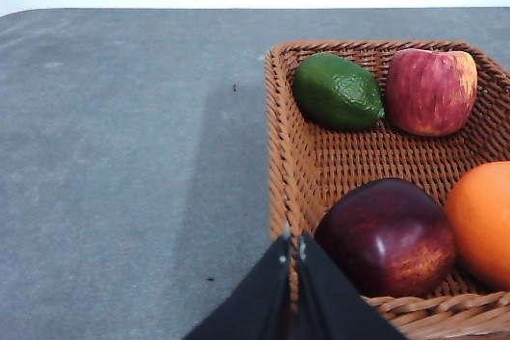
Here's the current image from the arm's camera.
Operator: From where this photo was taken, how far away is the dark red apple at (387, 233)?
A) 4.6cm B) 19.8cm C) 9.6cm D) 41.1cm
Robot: B) 19.8cm
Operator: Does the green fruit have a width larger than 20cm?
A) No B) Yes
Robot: A) No
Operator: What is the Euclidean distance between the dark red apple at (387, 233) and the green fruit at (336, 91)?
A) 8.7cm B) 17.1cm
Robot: B) 17.1cm
